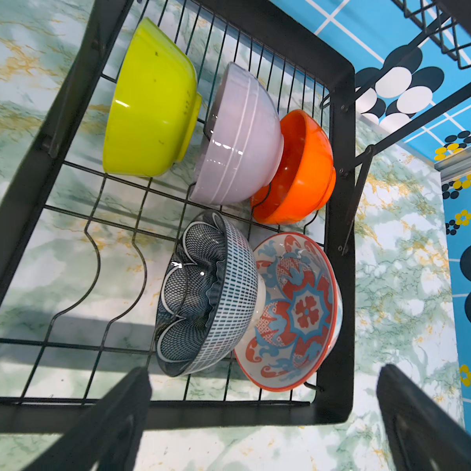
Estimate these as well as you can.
<question>Give me the width of the lime-green bowl at <156, 103>, please. Report lengths in metres.</question>
<answer>0.060</answer>
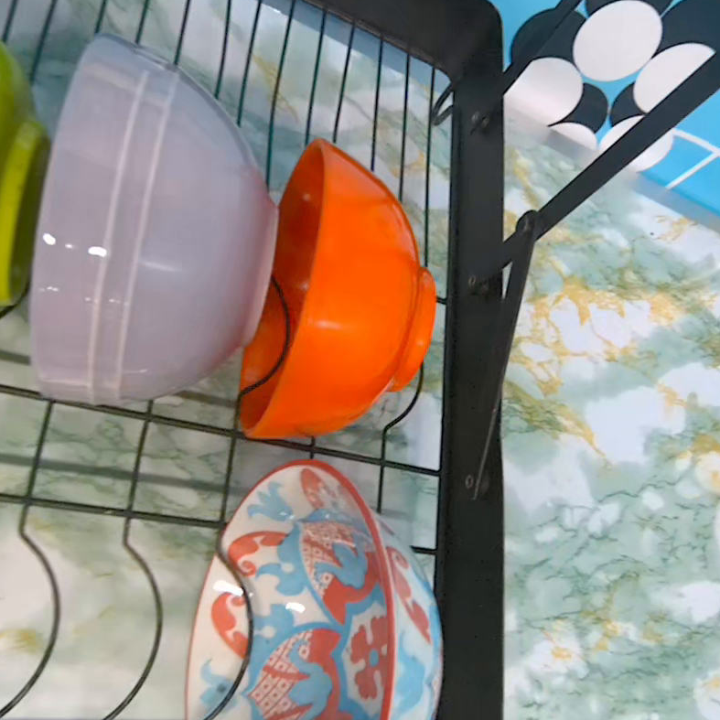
<question>Give me the width of the bowl at <155, 246>, please. Report lengths in metres.</question>
<answer>0.070</answer>
